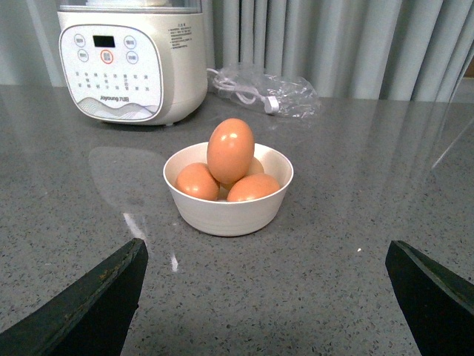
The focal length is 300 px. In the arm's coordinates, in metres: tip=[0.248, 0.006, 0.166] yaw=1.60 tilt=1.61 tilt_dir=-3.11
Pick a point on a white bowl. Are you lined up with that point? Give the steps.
White bowl: at (221, 218)
Going straight down, the gripper lands: below the image
Error right in the image ≈ -0.023 m
Error up in the image ≈ 0.118 m
Image right, in the arm's axes = (cos(yaw), sin(yaw)) = (cos(1.60), sin(1.60)) = (-0.029, 1.000)
Image up, in the arm's axes = (-sin(yaw), cos(yaw)) = (-1.000, -0.029)
Move = error right · image right + error up · image up = -0.023 · (-0.029, 1.000) + 0.118 · (-1.000, -0.029) = (-0.117, -0.026) m
New position = tip + move = (0.248, 0.006) + (-0.117, -0.026) = (0.131, -0.020) m
Distance to move = √((-0.117)² + (-0.026)²) = 0.120 m
Lined up (within 0.02 m)? 0.120 ≥ 0.02, so no
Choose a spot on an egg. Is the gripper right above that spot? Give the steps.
Egg: at (230, 150)
Going straight down, the gripper lands: below the image
Error right in the image ≈ -0.016 m
Error up in the image ≈ 0.160 m
Image right, in the arm's axes = (cos(yaw), sin(yaw)) = (cos(1.60), sin(1.60)) = (-0.029, 1.000)
Image up, in the arm's axes = (-sin(yaw), cos(yaw)) = (-1.000, -0.029)
Move = error right · image right + error up · image up = -0.016 · (-0.029, 1.000) + 0.160 · (-1.000, -0.029) = (-0.160, -0.021) m
New position = tip + move = (0.248, 0.006) + (-0.160, -0.021) = (0.088, -0.015) m
Distance to move = √((-0.160)² + (-0.021)²) = 0.161 m
Lined up (within 0.02 m)? 0.161 ≥ 0.02, so no
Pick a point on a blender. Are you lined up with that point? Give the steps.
Blender: at (134, 66)
Going straight down, the gripper lands: below the image
Error right in the image ≈ -0.153 m
Error up in the image ≈ 0.353 m
Image right, in the arm's axes = (cos(yaw), sin(yaw)) = (cos(1.60), sin(1.60)) = (-0.029, 1.000)
Image up, in the arm's axes = (-sin(yaw), cos(yaw)) = (-1.000, -0.029)
Move = error right · image right + error up · image up = -0.153 · (-0.029, 1.000) + 0.353 · (-1.000, -0.029) = (-0.349, -0.163) m
New position = tip + move = (0.248, 0.006) + (-0.349, -0.163) = (-0.101, -0.157) m
Distance to move = √((-0.349)² + (-0.163)²) = 0.385 m
Lined up (within 0.02 m)? 0.385 ≥ 0.02, so no
